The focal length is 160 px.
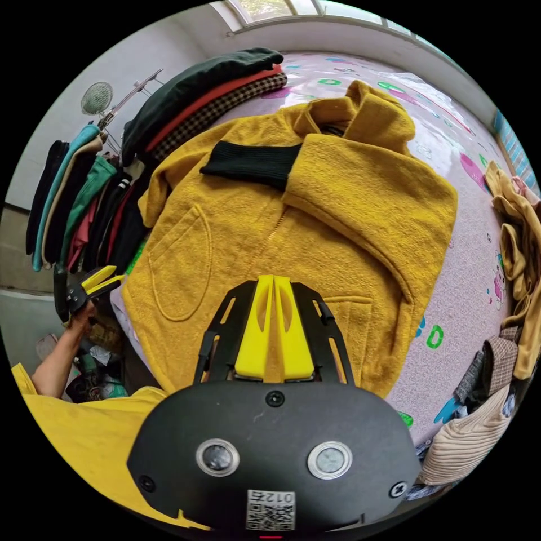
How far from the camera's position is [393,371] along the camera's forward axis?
16.6cm

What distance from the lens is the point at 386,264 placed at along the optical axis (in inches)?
7.65

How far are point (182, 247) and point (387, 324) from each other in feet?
1.33

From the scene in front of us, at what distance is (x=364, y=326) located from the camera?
0.21 metres

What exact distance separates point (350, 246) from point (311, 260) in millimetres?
65

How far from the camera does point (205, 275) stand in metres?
0.28

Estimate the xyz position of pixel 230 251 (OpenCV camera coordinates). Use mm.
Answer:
(-71, -41, 272)

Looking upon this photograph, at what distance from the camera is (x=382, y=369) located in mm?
177

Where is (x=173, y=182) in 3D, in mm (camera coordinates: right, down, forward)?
(-250, -235, 319)

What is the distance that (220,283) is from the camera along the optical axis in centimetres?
27.1

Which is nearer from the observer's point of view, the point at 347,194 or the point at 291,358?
the point at 291,358

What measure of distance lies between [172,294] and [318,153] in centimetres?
39.5

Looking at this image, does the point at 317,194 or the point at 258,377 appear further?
the point at 317,194

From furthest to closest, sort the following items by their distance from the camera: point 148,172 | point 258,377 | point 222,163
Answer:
point 148,172 > point 222,163 > point 258,377

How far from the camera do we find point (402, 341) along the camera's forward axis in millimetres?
170

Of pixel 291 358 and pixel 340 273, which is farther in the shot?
pixel 340 273

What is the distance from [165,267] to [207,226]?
13.7 centimetres

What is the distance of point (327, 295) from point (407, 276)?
12.8cm

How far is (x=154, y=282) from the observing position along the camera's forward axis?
313mm

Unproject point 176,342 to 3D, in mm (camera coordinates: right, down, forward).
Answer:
(-199, 144, 280)

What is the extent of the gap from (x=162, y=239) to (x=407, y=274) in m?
0.48

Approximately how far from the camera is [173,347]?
28.1cm

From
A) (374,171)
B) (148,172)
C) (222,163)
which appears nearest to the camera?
(374,171)
